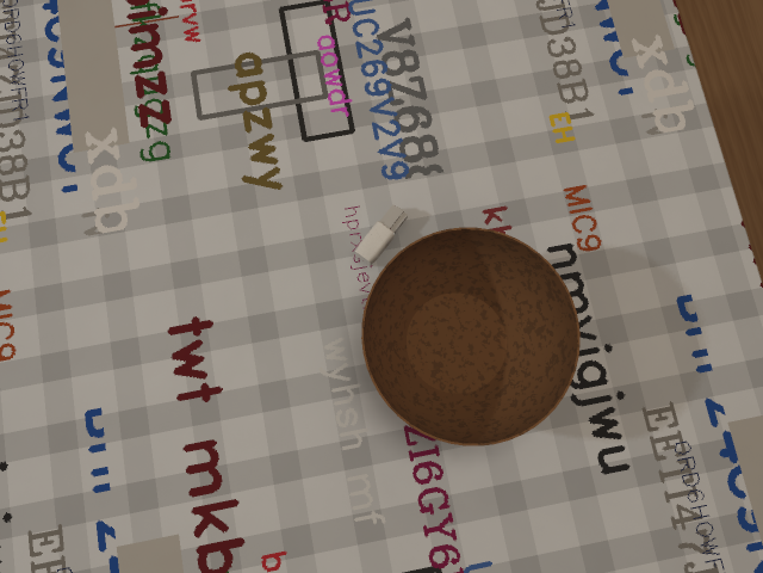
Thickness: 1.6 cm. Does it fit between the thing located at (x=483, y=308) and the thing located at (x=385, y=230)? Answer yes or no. Yes.
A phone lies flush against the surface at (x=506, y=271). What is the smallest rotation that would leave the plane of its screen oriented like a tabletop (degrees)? Approximately 63 deg.
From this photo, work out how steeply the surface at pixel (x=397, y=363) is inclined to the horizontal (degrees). Approximately 54 deg.
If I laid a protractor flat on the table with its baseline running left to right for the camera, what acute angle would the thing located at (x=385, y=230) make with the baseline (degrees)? Approximately 53 deg.
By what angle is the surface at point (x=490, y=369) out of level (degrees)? Approximately 1 deg.
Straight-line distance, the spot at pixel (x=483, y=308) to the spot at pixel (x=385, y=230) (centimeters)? Approximately 7.8 cm.
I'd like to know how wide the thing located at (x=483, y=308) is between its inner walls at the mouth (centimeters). Approximately 11.3 cm.
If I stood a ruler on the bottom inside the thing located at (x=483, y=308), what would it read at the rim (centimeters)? Approximately 5.6 cm.
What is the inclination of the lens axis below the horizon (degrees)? Approximately 80 deg.
